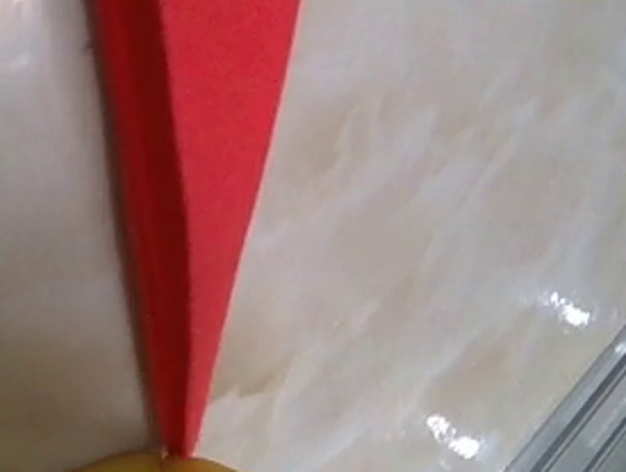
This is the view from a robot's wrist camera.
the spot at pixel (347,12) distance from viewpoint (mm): 89
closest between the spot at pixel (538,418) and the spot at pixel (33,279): spot at pixel (33,279)
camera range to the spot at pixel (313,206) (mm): 98
